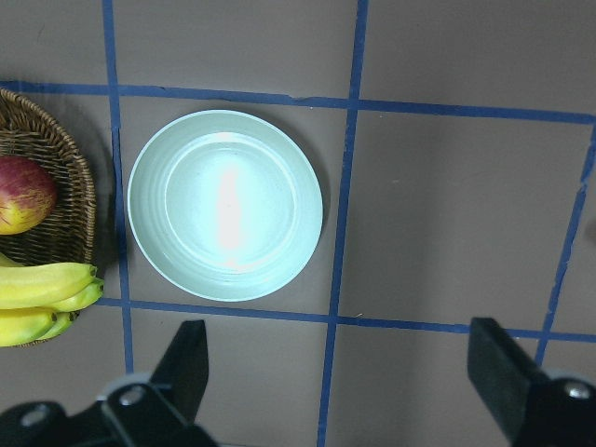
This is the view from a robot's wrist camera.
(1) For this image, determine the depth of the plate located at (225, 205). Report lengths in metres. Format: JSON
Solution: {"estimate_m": 0.452}
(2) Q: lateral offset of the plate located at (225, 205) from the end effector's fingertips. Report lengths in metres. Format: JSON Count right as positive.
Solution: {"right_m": -0.101}
